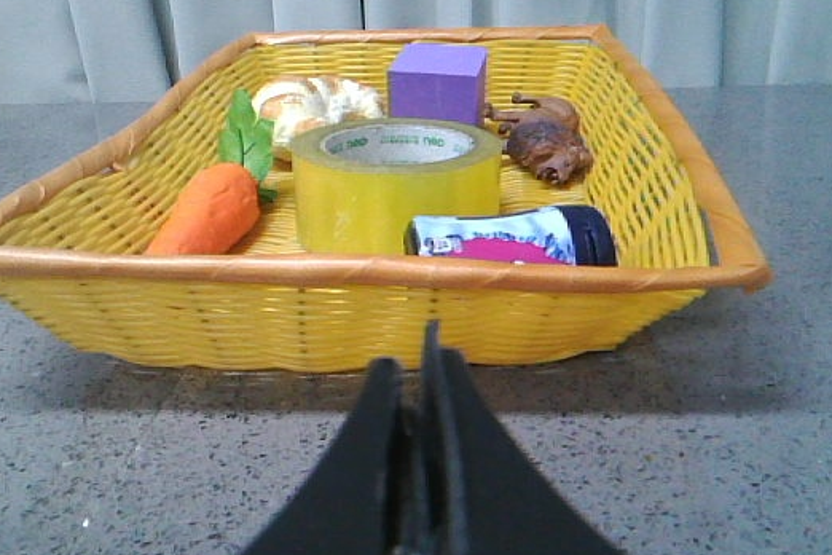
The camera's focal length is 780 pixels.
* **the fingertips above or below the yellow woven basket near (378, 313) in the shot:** Below.
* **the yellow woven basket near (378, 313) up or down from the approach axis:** Down.
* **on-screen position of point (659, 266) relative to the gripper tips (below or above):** Above.
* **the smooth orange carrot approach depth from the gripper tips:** 10.5 inches.
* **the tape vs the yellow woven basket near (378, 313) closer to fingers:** The yellow woven basket.
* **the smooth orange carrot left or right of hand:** Left.
